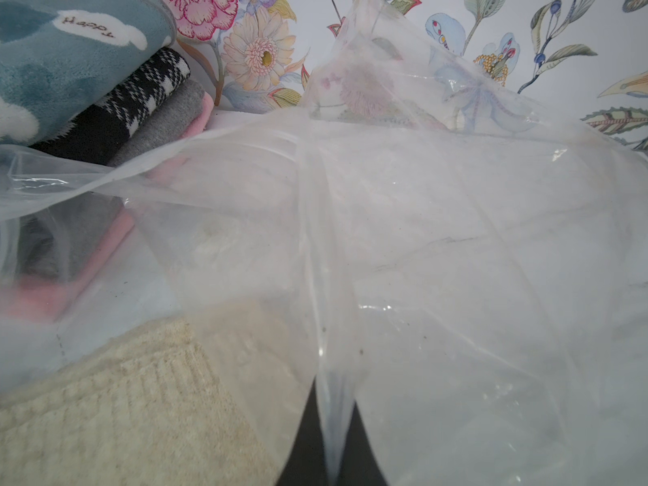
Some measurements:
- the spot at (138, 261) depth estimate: 0.28 meters.
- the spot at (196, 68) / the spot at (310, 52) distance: 0.22 meters.
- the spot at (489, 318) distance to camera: 0.23 meters.
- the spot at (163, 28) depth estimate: 0.33 meters.
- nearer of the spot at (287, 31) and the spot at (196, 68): The spot at (287, 31).
